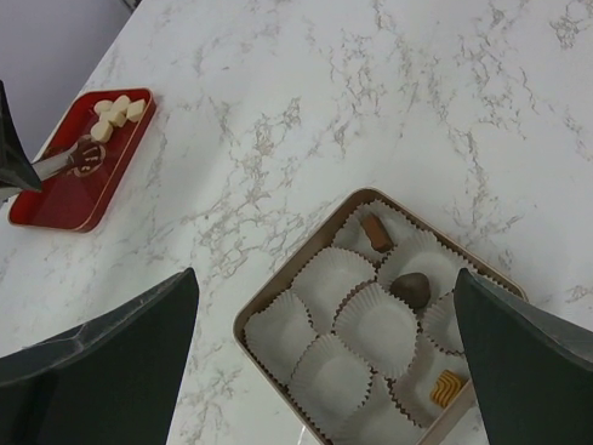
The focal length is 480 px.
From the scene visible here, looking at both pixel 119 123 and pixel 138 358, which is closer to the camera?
pixel 138 358

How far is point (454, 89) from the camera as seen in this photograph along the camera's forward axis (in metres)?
0.52

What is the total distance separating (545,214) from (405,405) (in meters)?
0.21

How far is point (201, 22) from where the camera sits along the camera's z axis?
0.78 metres

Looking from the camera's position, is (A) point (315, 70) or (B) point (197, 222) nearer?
(B) point (197, 222)

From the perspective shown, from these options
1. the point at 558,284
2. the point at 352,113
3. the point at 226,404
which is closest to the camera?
the point at 558,284

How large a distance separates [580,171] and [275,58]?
0.42 meters

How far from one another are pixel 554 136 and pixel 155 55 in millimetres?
620

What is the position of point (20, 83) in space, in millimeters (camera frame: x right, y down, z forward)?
(-453, -230, 804)

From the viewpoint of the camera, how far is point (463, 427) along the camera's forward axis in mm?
359

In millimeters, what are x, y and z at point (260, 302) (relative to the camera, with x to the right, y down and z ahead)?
(-32, 72, 431)

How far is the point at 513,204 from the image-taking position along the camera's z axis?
0.42 metres

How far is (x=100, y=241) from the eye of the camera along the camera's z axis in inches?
24.54

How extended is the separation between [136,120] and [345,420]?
52.3 cm

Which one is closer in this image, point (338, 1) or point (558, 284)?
point (558, 284)

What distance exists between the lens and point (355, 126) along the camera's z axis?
21.48 inches

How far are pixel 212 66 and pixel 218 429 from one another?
1.654 feet

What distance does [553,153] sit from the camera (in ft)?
1.42

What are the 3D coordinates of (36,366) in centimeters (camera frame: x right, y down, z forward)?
(-4.3, 2.4, 8.2)

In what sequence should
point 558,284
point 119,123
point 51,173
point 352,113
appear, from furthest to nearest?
point 119,123 → point 51,173 → point 352,113 → point 558,284

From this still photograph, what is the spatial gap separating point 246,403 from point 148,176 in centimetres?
34.2

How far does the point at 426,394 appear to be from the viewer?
1.202 ft

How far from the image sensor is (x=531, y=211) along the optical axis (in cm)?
41.5
